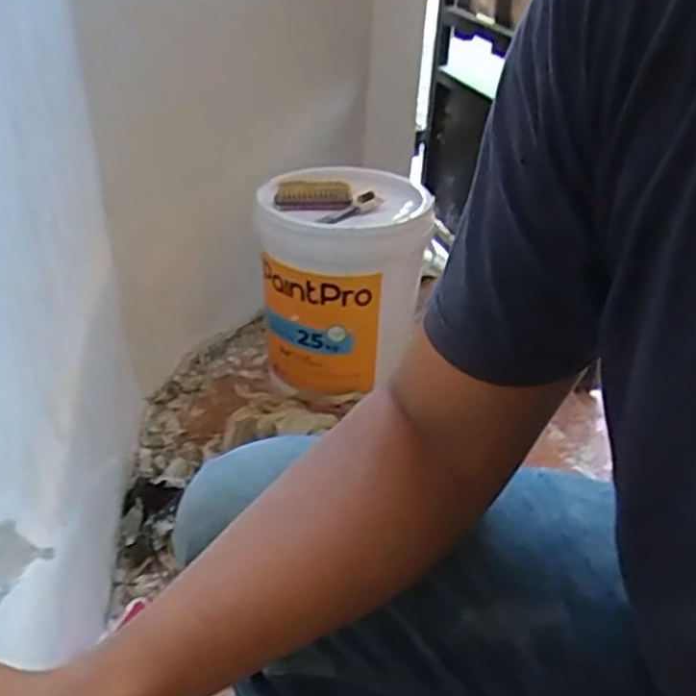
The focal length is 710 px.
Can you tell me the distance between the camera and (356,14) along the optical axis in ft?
5.221

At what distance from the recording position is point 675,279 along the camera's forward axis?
253mm

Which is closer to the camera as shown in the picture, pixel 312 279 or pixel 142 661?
pixel 142 661

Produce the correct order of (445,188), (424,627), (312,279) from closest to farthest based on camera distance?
(424,627) < (312,279) < (445,188)

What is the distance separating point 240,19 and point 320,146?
0.347 meters

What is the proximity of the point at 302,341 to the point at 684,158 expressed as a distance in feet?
3.323

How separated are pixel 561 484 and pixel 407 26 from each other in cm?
147.1

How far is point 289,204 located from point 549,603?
88.1 cm

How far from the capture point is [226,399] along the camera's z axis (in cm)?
136.5

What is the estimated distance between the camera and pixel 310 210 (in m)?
1.156

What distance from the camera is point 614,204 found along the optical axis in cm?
26.6

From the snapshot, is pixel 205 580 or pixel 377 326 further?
pixel 377 326

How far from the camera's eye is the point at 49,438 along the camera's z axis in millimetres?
752

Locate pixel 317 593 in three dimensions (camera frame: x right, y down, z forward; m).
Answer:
(-0.015, 0.117, 0.339)

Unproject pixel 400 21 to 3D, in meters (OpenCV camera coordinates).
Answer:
(0.122, -0.759, 1.662)

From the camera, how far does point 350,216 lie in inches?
45.18

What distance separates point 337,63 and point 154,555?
1.158 meters

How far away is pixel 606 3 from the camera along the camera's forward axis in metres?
0.256

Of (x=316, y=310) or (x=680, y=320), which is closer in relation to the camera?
(x=680, y=320)

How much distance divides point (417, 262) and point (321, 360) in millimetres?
236

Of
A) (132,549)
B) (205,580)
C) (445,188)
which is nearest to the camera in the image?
(205,580)

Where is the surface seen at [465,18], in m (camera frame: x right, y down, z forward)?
(0.270, -0.756, 1.643)

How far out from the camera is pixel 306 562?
0.338 meters
